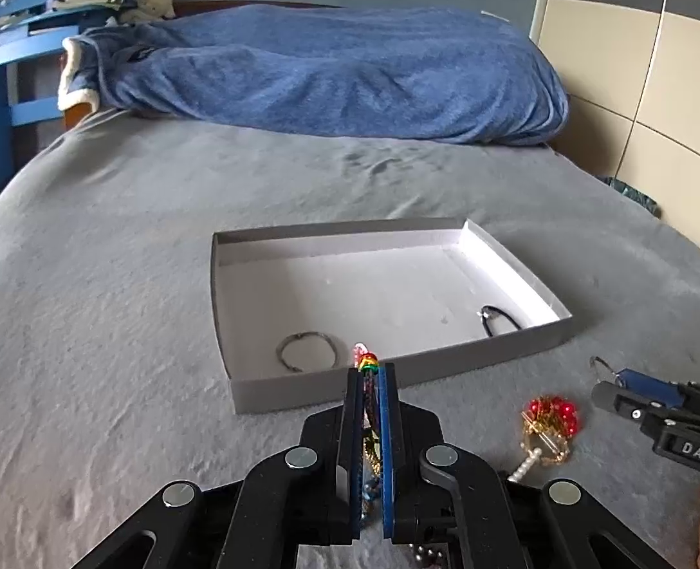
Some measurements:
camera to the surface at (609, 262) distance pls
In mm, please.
500 mm
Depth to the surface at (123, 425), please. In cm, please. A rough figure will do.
22 cm
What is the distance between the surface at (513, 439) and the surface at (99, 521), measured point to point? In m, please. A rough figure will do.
0.28 m
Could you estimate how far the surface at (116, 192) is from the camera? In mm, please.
489 mm
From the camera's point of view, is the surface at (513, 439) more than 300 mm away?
nope
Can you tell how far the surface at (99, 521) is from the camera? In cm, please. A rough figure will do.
16 cm
